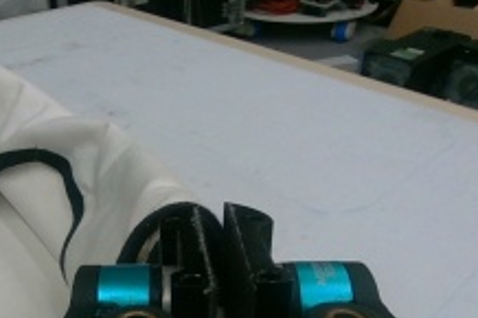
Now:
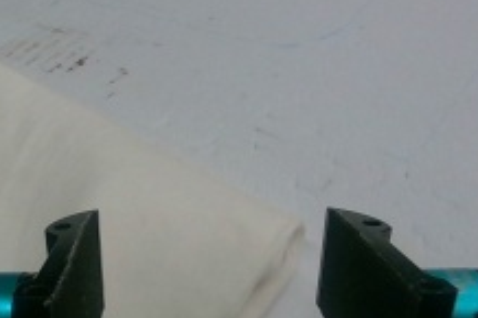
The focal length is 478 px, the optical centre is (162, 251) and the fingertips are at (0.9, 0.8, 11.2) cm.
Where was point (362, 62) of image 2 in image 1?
[382, 239]
